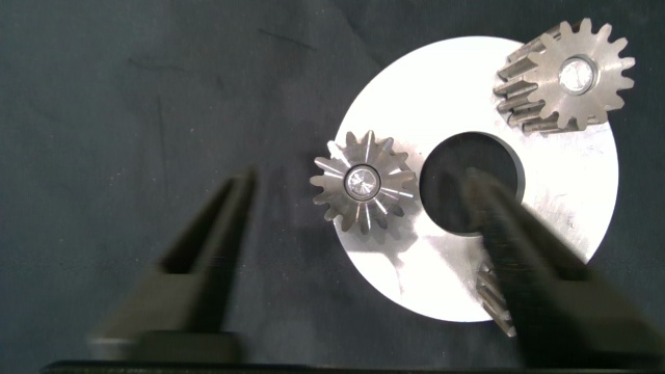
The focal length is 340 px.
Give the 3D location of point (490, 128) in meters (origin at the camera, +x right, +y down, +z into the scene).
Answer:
(0.074, -0.027, 0.157)

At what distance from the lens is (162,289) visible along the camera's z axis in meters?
0.073

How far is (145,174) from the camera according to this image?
0.173 m

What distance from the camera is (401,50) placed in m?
0.163

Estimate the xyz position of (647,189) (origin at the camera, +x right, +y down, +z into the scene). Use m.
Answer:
(0.156, 0.001, 0.165)

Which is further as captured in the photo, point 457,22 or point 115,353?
point 457,22

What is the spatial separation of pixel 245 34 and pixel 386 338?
6.72 inches

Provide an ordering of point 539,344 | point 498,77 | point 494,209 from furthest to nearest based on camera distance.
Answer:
point 498,77, point 494,209, point 539,344

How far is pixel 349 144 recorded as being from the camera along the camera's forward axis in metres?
0.128

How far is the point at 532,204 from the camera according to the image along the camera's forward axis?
16.0 cm

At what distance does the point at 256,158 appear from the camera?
6.70 inches

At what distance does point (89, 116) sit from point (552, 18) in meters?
0.234

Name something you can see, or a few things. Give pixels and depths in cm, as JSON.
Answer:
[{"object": "white disc", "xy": [582, 208], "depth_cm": 15.9}]

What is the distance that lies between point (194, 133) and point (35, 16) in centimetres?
9.8

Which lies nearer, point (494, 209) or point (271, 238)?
point (494, 209)

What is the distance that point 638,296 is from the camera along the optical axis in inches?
6.72

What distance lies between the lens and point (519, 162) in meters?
0.160

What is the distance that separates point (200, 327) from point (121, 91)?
0.485 ft
